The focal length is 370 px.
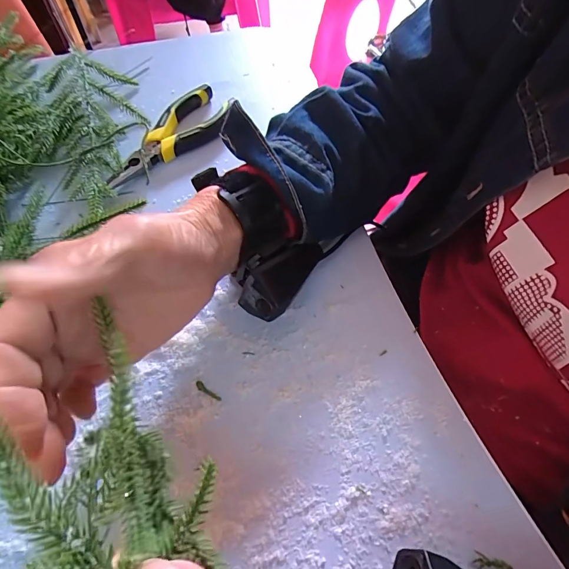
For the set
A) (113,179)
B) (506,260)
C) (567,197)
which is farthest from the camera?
(113,179)

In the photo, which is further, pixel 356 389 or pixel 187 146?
pixel 187 146

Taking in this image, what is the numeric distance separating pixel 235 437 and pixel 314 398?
0.055 metres

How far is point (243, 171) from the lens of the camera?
228mm

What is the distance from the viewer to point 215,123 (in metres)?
0.347

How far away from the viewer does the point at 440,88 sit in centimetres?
24.6

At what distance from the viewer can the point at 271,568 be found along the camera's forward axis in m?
0.193

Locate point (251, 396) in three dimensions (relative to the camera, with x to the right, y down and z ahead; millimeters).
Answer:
(-21, 72, 238)

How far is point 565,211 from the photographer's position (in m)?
0.203

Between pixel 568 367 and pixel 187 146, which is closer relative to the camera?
pixel 568 367

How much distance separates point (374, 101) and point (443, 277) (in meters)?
0.168

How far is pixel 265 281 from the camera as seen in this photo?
220 millimetres

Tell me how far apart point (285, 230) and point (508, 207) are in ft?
0.450

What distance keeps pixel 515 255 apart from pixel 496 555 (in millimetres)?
166

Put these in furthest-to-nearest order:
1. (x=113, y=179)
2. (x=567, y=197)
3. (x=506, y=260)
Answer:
1. (x=113, y=179)
2. (x=506, y=260)
3. (x=567, y=197)

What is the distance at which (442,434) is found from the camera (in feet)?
0.743

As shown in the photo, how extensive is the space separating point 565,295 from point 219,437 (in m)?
0.211

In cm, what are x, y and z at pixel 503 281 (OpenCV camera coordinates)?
(13.7, -0.2, 23.0)

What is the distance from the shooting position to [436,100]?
25.0 centimetres

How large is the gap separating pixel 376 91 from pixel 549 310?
18.7cm

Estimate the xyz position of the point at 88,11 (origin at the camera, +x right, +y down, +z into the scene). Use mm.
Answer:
(-800, -1112, 1498)

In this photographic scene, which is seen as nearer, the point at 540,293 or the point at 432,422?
the point at 540,293

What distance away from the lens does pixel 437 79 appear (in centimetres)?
24.5
